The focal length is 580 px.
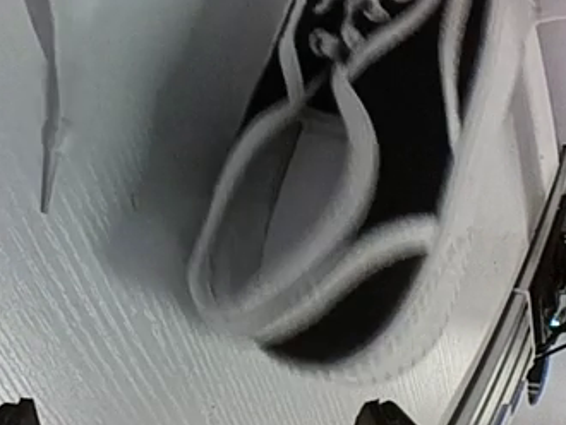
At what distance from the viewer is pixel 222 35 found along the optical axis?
218mm

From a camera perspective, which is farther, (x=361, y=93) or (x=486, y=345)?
(x=486, y=345)

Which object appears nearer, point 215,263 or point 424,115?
point 424,115

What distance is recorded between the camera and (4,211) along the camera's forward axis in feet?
0.496

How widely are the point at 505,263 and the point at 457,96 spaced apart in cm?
38.0

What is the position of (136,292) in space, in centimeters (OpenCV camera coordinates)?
(-4.8, 2.7, 18.9)

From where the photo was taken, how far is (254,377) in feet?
0.781

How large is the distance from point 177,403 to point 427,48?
0.149 meters

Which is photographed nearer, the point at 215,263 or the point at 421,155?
the point at 421,155

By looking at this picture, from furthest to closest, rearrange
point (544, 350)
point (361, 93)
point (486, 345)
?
point (544, 350) → point (486, 345) → point (361, 93)

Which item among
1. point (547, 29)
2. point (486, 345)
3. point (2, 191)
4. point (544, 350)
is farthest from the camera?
point (547, 29)

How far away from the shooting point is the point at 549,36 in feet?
2.144

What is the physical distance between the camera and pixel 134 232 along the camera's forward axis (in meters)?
0.188

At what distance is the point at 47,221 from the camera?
16.2cm

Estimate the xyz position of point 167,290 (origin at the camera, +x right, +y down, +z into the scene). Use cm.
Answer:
(-4.0, 2.8, 20.0)

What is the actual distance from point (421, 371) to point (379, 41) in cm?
25.5

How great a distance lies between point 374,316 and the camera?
170 millimetres

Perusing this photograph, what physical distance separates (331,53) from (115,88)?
0.071 m

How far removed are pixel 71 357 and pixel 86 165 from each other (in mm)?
60

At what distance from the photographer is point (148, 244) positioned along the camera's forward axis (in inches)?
7.58

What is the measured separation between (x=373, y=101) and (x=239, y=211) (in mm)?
71

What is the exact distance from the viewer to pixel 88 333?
0.573 feet

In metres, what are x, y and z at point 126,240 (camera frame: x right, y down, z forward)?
(-0.051, 0.010, 0.185)
